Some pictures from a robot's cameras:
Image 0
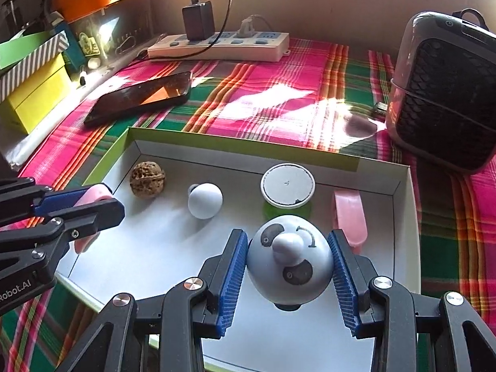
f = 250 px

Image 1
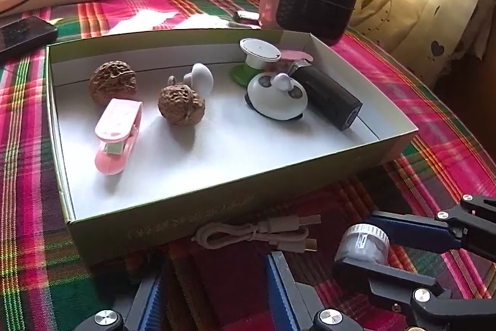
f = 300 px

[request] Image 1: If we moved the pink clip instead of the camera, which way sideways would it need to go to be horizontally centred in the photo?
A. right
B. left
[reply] A. right
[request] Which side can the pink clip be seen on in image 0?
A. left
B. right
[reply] B. right
